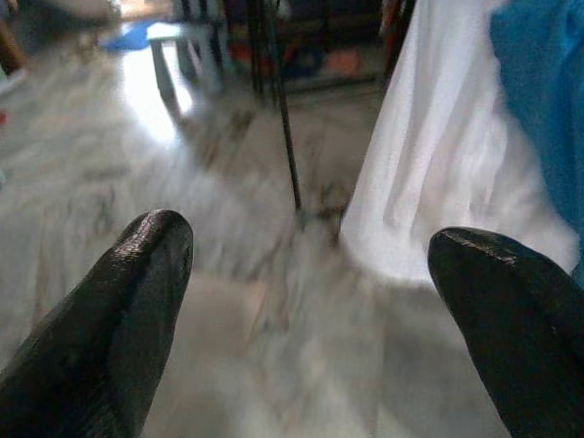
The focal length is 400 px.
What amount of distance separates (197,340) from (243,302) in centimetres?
13.6

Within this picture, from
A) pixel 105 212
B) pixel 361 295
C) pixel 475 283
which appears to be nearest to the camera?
pixel 475 283

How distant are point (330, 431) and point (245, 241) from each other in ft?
1.737

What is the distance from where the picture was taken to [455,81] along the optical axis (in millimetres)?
604

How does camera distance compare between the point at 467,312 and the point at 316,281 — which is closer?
the point at 467,312

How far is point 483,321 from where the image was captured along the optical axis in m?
0.081

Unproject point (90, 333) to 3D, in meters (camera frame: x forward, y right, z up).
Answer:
(0.058, -0.029, -0.017)

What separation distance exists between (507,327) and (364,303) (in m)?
0.890

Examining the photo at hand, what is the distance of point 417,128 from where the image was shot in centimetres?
67.3

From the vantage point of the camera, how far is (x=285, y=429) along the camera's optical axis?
759 millimetres

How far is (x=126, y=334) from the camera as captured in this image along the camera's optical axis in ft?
0.206

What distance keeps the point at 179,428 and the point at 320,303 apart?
393 millimetres

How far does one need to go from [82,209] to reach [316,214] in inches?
29.23

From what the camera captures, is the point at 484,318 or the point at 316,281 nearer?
the point at 484,318

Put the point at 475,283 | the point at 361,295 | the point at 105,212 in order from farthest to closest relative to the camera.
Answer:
1. the point at 105,212
2. the point at 361,295
3. the point at 475,283

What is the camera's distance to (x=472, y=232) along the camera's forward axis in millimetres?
93

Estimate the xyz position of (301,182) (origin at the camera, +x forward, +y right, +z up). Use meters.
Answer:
(1.279, 0.030, 0.116)

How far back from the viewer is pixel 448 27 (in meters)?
0.578

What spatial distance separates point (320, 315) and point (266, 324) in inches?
5.03

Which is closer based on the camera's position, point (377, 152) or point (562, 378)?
point (562, 378)

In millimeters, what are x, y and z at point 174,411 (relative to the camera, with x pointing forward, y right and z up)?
(799, -235, -386)

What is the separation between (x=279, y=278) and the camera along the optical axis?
39.42 inches

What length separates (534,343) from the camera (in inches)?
2.61
